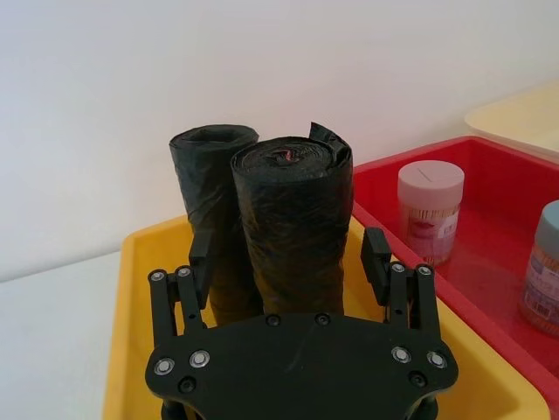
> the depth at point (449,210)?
0.278 meters.
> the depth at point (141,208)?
0.361 meters.
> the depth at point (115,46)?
0.286 meters.
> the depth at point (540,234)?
0.217 meters.
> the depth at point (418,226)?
0.289 meters.
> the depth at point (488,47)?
0.444 meters.
